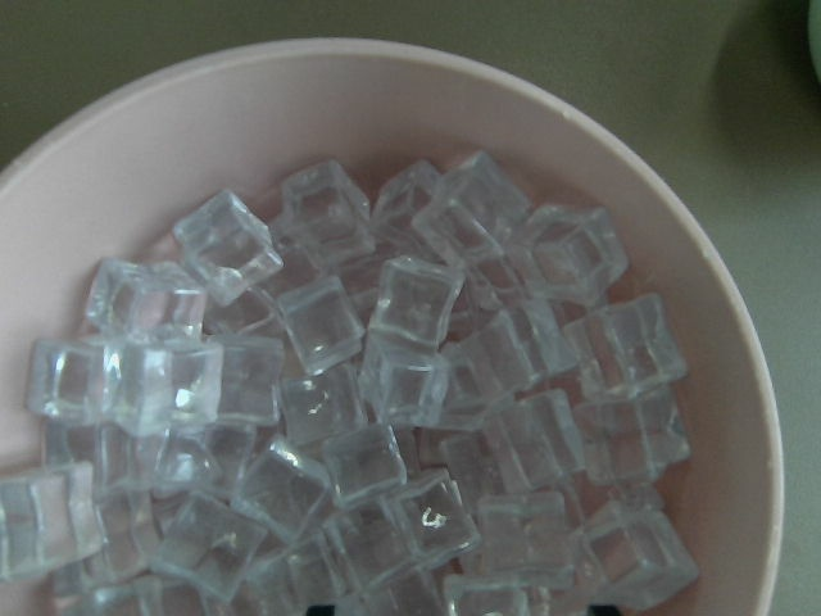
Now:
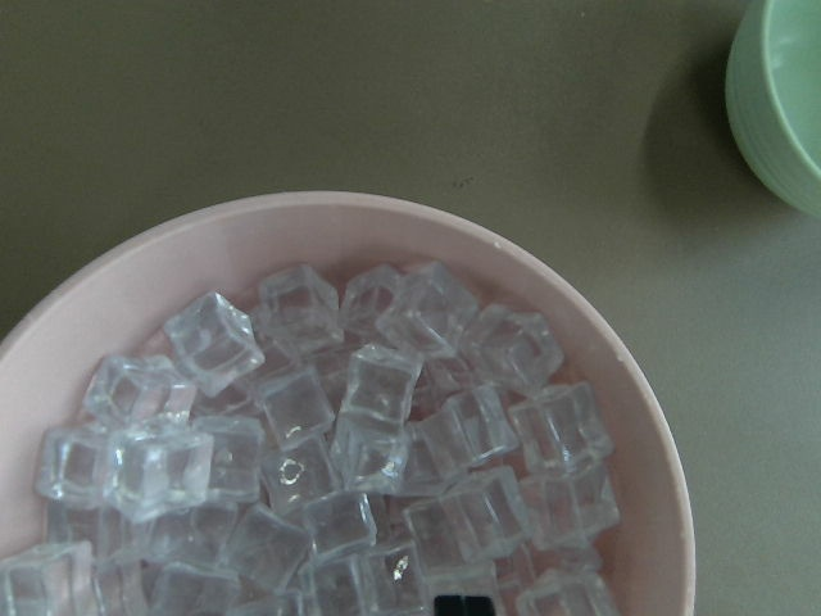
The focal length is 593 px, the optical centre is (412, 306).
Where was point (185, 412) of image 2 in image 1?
[196, 325]
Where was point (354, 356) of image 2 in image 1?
[386, 264]
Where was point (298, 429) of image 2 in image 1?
[322, 347]
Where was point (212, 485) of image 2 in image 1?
[225, 405]
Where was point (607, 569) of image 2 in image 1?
[670, 509]
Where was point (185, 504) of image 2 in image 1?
[194, 422]
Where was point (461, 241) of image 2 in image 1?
[516, 117]
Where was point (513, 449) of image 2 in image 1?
[568, 370]
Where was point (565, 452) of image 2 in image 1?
[627, 375]
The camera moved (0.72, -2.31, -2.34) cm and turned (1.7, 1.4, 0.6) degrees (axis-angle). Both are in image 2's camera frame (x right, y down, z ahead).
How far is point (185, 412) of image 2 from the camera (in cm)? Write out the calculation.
Match in image 1: (196, 325)
Lens distortion: small
Corrected for the turn = (196, 325) rotated by (-1.7, -1.4, -0.6) degrees = (179, 345)
Parallax in y = 345 − 412 = -67 px
Pixels from centre = 345 − 306 = 39 px
Depth = (focal length × move down − pixels from centre × move ahead) / parallax = (593 × (-2.31) − 39 × (-2.34)) / (-67) = (-1369.83 − (-91.26)) / (-67) = -1278.57 / (-67) = 19.1 cm
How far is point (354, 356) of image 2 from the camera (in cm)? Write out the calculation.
Match in image 1: (386, 264)
Lens distortion: small
Corrected for the turn = (386, 264) rotated by (-1.7, -1.4, -0.6) degrees = (371, 282)
Parallax in y = 282 − 356 = -74 px
Pixels from centre = 282 − 306 = -24 px
Depth = (focal length × move down − pixels from centre × move ahead) / parallax = (593 × (-2.31) − (-24) × (-2.34)) / (-74) = (-1369.83 − 56.16) / (-74) = -1425.99 / (-74) = 19.3 cm
